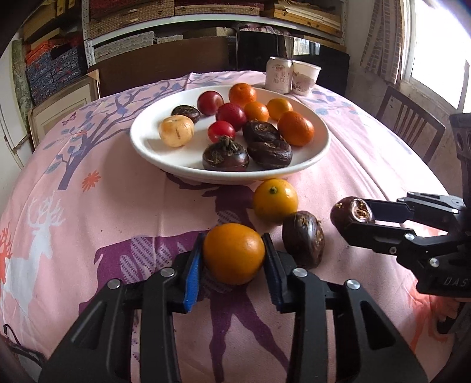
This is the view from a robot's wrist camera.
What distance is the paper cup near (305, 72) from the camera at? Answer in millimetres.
331 millimeters

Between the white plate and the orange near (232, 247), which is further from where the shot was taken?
the white plate

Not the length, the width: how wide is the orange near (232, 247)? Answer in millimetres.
35 millimeters

